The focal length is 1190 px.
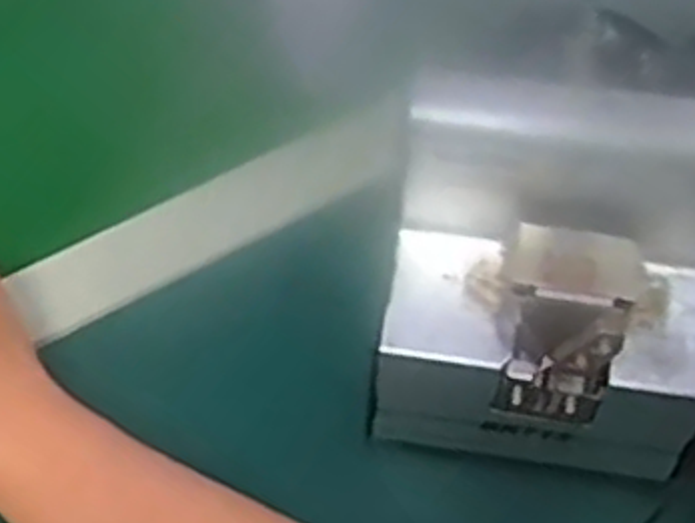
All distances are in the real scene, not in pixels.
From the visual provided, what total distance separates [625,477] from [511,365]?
0.081 m

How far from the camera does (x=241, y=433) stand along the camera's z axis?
0.494 meters

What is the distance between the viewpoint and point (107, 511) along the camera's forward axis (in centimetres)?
42.3

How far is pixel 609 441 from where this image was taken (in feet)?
1.490

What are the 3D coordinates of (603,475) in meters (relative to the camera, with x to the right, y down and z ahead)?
(0.102, 0.085, 0.474)

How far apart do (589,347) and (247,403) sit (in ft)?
0.483

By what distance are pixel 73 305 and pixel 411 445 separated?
0.558 feet

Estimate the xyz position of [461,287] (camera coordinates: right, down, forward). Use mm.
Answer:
(43, 10, 446)

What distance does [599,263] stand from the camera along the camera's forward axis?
0.426 metres

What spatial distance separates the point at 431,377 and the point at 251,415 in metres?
0.082

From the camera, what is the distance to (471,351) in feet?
1.420

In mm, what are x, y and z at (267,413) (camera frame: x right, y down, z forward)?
(-34, 64, 493)

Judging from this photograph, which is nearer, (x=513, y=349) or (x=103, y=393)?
(x=513, y=349)

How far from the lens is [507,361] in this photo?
43.1 cm

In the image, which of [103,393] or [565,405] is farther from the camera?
[103,393]

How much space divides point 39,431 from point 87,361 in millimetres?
83

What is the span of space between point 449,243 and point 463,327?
1.39 inches

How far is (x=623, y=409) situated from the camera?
0.442 meters

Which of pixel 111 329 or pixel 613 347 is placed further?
pixel 111 329

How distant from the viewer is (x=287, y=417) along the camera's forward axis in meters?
0.493

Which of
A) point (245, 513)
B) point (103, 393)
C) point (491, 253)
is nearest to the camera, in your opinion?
point (245, 513)

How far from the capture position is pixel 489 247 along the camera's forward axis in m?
0.453

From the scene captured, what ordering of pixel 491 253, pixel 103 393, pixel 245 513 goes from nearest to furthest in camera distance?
1. pixel 245 513
2. pixel 491 253
3. pixel 103 393
